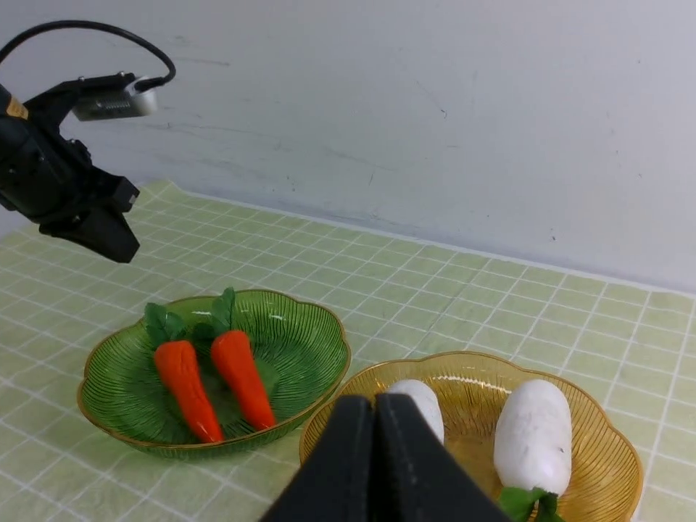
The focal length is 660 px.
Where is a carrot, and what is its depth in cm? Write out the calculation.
Pixel: (230, 349)
Edges: (216, 368), (252, 356)
Size in the image = √((252 - 216)² + (368 - 356)²) = 38 px
Physical size ≈ 3.5 cm
Depth = focal length · physical size / size in the image = 660 · 3.5 / 38 = 60.8 cm
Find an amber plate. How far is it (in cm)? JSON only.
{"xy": [472, 379], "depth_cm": 58.8}
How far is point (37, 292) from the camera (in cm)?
83.8
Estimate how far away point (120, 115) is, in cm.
54.7
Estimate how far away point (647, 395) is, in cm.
61.1
